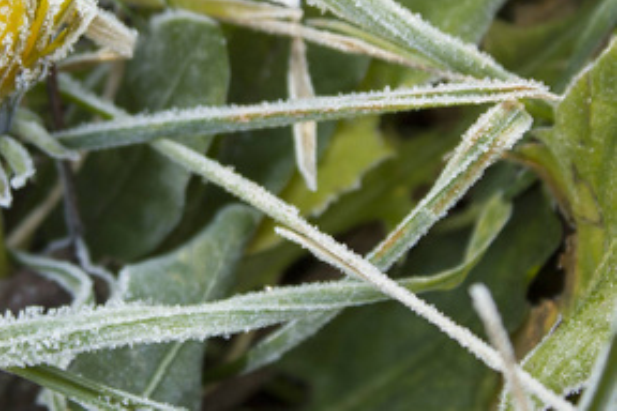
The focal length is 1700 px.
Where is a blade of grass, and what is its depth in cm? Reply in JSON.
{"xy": [281, 112], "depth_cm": 20.0}
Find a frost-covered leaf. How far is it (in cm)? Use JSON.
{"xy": [58, 322], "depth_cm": 18.7}
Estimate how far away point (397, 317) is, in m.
0.233
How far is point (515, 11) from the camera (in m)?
0.247
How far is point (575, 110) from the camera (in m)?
0.200
